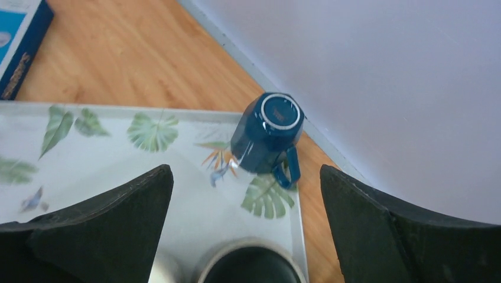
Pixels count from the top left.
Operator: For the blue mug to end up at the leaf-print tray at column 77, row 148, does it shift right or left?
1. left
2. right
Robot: 1
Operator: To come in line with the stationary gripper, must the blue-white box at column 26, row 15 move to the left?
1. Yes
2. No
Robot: 2
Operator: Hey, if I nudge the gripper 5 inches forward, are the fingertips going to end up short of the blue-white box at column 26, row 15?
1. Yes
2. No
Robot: 1
